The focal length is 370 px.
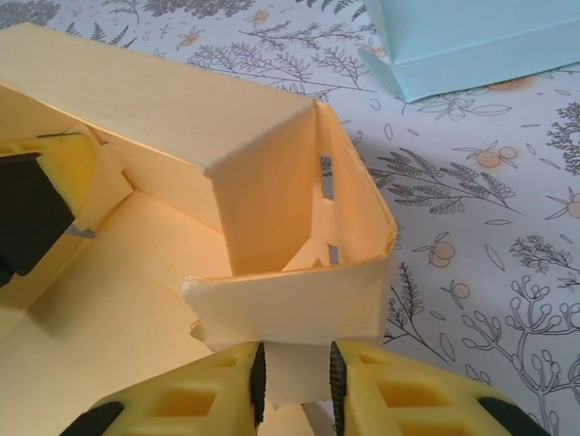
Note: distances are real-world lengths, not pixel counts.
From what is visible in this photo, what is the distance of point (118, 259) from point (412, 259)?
0.156 meters

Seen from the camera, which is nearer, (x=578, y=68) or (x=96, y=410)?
(x=96, y=410)

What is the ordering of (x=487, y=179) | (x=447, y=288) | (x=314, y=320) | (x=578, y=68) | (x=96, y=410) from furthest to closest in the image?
(x=578, y=68), (x=487, y=179), (x=447, y=288), (x=314, y=320), (x=96, y=410)

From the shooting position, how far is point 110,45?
12.6cm

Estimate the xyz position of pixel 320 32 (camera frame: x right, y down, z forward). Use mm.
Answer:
(23, -141, 280)

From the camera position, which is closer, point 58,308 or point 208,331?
point 208,331

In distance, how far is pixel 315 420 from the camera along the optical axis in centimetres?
14.6

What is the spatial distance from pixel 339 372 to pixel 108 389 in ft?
0.443

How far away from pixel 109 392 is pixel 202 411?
12.3 cm

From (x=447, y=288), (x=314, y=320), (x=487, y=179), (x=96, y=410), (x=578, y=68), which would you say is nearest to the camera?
(x=96, y=410)

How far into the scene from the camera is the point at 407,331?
0.157 meters

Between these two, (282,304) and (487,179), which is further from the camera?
(487,179)

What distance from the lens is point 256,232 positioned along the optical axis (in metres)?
0.089

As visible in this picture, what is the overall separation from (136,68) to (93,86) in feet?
0.044

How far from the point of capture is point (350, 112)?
0.230 meters

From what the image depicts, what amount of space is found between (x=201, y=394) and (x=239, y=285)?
0.022 m

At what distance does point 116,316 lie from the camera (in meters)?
0.186

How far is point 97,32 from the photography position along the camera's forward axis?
0.350m

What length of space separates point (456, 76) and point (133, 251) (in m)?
0.217

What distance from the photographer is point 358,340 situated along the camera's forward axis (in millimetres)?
92

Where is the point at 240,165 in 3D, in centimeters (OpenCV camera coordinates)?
(-1.0, -1.1, 7.6)

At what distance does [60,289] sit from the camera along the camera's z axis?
0.200 meters

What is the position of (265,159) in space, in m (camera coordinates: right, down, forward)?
(-0.005, -0.013, 0.082)
